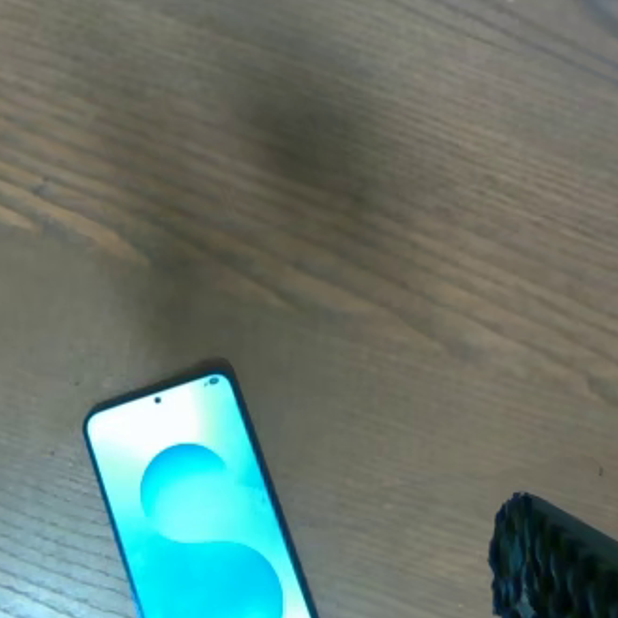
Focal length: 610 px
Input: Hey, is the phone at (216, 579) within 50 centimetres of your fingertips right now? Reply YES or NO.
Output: YES
